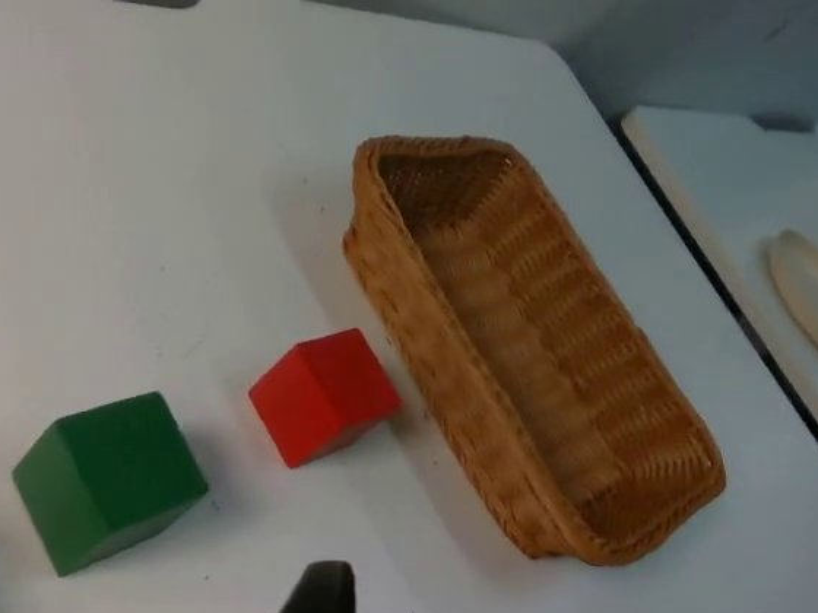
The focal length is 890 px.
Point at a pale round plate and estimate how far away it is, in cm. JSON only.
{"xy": [809, 292], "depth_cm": 114.6}
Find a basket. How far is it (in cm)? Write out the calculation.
Location: (437, 396)
Opposite edges: (377, 138), (651, 549)
Size in the image = √((651 - 377)² + (549 - 138)²) = 494 px
Physical size ≈ 30.1 cm
Depth = focal length · physical size / size in the image = 890 · 30.1 / 494 = 54.2 cm
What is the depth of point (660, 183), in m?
1.13
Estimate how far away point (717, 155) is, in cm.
124.3
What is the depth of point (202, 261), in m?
0.51
